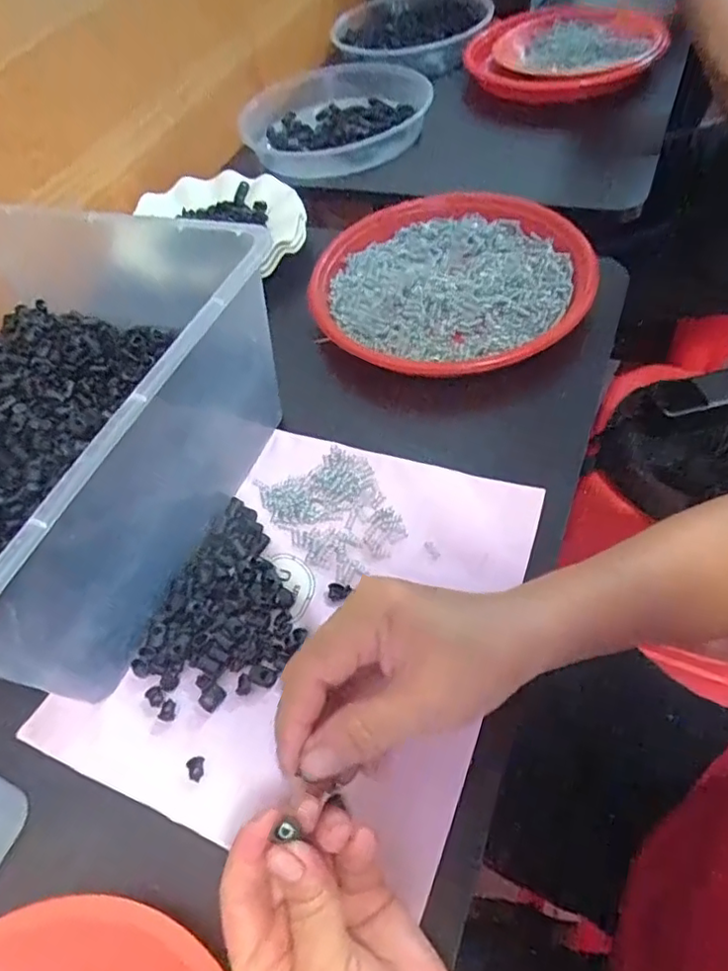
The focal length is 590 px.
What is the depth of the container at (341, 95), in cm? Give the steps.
Opposite edges: (241, 140), (433, 97)
True span: about 24.4 cm
Span in the image = sqrt((433 - 241)^2 + (140 - 97)^2) = 197 px
Depth = focal length * true span / span in the image = 590 * 24.4 / 197 = 73.1 cm
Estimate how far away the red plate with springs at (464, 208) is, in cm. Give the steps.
Opposite edges: (308, 285), (599, 285)
True span: about 25.3 cm
Span in the image = 599 - 308 = 291 px
Depth = focal length * true span / span in the image = 590 * 25.3 / 291 = 51.3 cm
